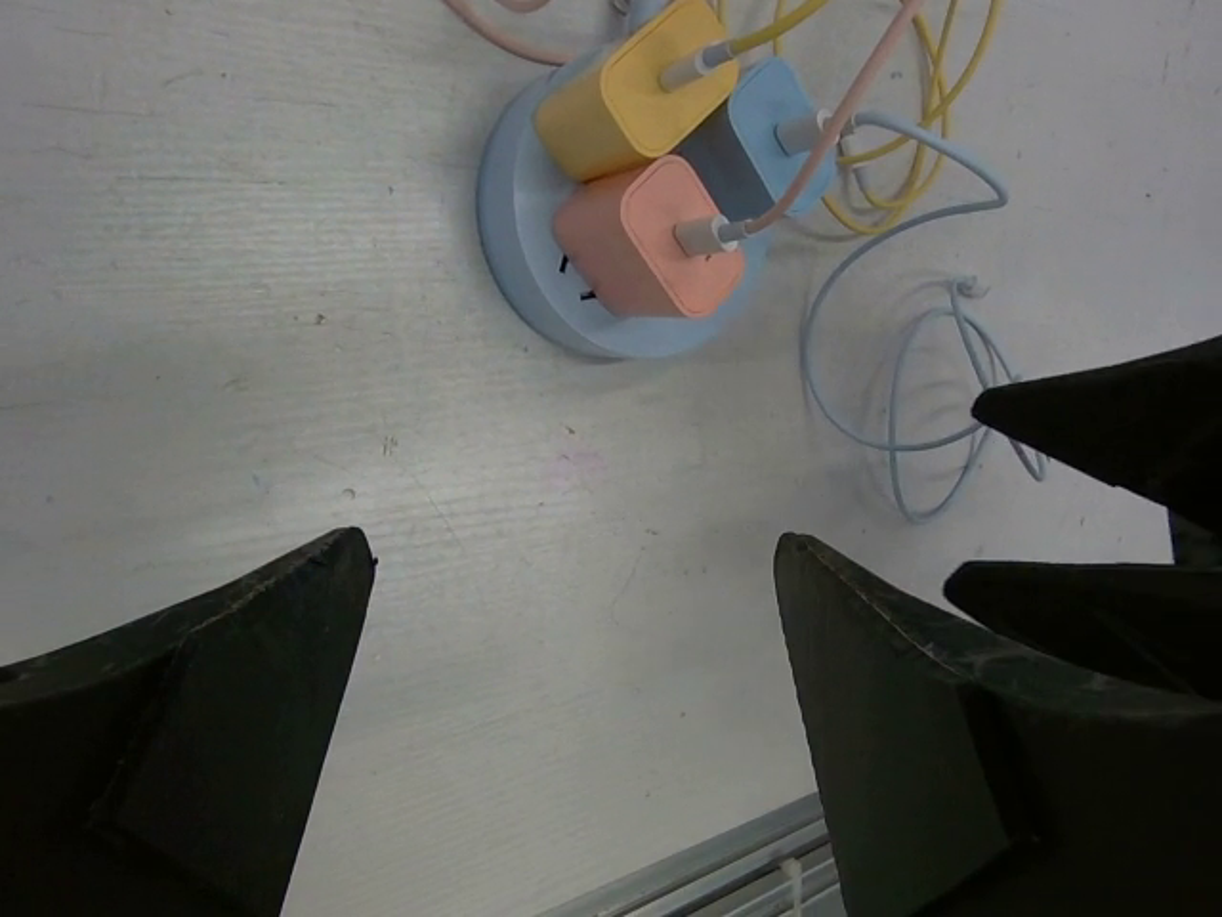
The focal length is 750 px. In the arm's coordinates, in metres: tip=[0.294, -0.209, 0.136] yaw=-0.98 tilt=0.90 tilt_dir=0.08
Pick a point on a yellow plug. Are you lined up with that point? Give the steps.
Yellow plug: pixel (608, 123)
Where the gripper would land if lowered straight down: (399, 476)
Gap right in the picture ~ 0.035 m
Gap up in the picture ~ 0.098 m
Picture right, in the arm's axes = (cos(yaw), sin(yaw)) = (cos(-0.98), sin(-0.98)) = (0.557, -0.830)
Picture up, in the arm's axes = (-sin(yaw), cos(yaw)) = (0.830, 0.557)
Move = gap right * picture right + gap up * picture up = 0.035 * (0.557, -0.830) + 0.098 * (0.830, 0.557) = (0.101, 0.026) m
Goal = tip + move = (0.294, -0.209) + (0.101, 0.026) = (0.395, -0.183) m
Length of the move = sqrt(0.101**2 + 0.026**2) = 0.104 m
Lined up (within 0.02 m)? 0.104 >= 0.02, so no
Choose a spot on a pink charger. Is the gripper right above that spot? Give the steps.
Pink charger: pixel (613, 228)
Where the gripper would land if lowered straight down: (399, 476)
Gap right in the picture ~ 0.040 m
Gap up in the picture ~ 0.072 m
Picture right, in the arm's axes = (cos(yaw), sin(yaw)) = (cos(-0.98), sin(-0.98)) = (0.557, -0.830)
Picture up, in the arm's axes = (-sin(yaw), cos(yaw)) = (0.830, 0.557)
Move = gap right * picture right + gap up * picture up = 0.040 * (0.557, -0.830) + 0.072 * (0.830, 0.557) = (0.082, 0.007) m
Goal = tip + move = (0.294, -0.209) + (0.082, 0.007) = (0.376, -0.202) m
Length of the move = sqrt(0.082**2 + 0.007**2) = 0.082 m
Lined up (within 0.02 m)? 0.082 >= 0.02, so no
